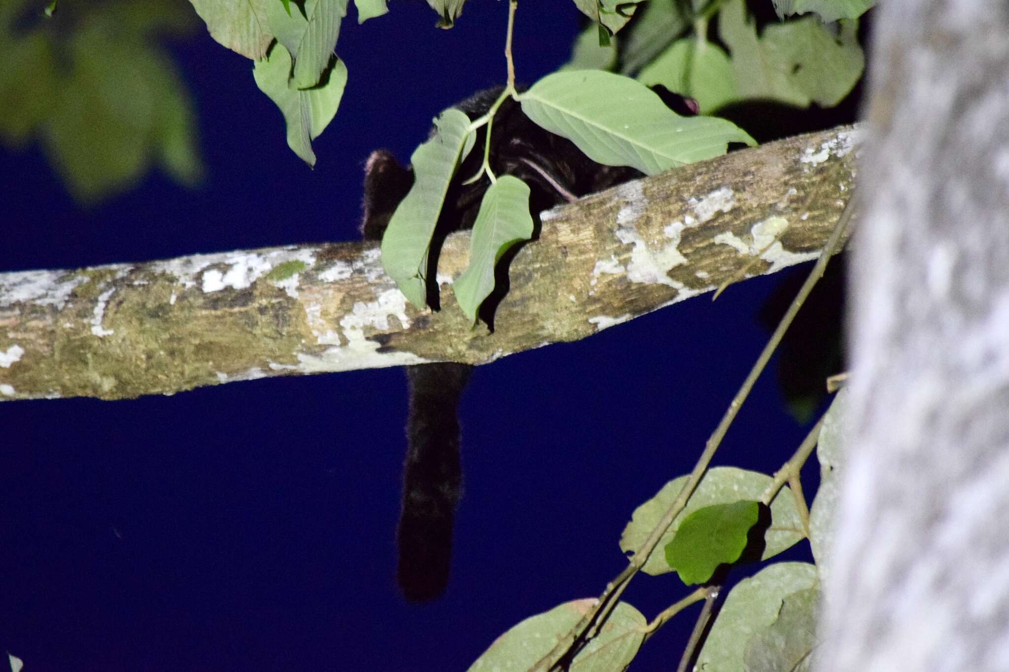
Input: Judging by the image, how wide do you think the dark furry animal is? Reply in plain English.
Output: About 0.146 meters across.
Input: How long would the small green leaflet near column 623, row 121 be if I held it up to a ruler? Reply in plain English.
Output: 0.153 meters.
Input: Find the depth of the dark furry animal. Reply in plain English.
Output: The depth is 1.044 meters.
